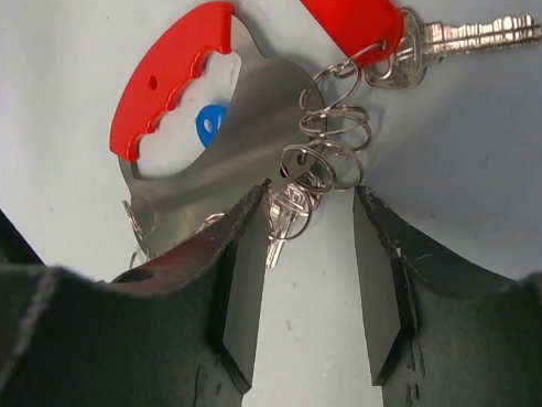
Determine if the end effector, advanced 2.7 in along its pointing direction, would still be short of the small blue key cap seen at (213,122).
no
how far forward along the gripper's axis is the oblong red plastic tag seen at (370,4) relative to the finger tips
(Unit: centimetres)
3.7 cm
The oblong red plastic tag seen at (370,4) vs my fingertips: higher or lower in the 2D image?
higher
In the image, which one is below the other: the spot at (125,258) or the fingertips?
the spot at (125,258)
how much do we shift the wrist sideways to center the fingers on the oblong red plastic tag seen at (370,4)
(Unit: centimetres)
right by 1.9 cm
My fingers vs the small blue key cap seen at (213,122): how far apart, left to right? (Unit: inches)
left by 1.6 in
